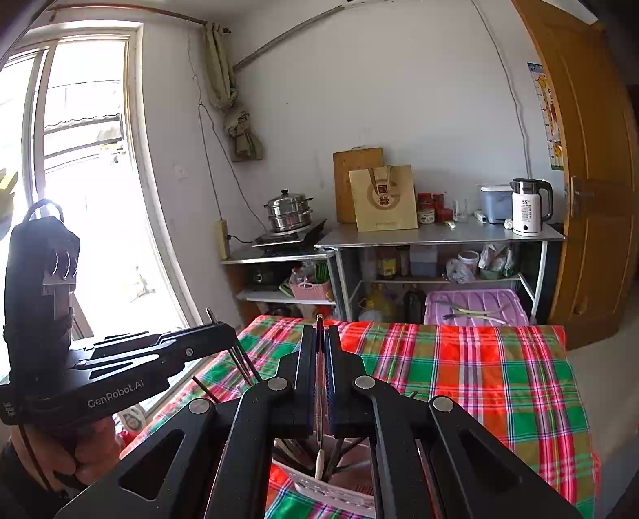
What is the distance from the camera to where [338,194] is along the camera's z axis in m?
1.49

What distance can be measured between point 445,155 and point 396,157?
0.28 meters

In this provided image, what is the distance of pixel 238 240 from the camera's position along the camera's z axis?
5.142ft

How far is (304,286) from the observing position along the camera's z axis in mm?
1294

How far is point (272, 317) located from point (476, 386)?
539mm

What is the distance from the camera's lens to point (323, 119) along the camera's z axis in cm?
138.9

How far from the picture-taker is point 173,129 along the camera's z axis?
1.10 m

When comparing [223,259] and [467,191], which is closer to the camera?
[467,191]

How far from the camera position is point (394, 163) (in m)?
1.34

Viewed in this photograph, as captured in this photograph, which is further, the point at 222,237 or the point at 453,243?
the point at 222,237

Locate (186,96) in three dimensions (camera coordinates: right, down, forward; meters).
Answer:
(-0.789, -0.995, 1.119)

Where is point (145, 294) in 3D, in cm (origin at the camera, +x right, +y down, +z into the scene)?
(-267.4, 51.5, 315.6)

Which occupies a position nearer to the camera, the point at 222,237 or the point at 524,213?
the point at 524,213

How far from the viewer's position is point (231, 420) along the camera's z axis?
0.06 m

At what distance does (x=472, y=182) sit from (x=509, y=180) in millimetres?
247

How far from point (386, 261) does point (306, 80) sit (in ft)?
4.13

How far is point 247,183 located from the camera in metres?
1.65
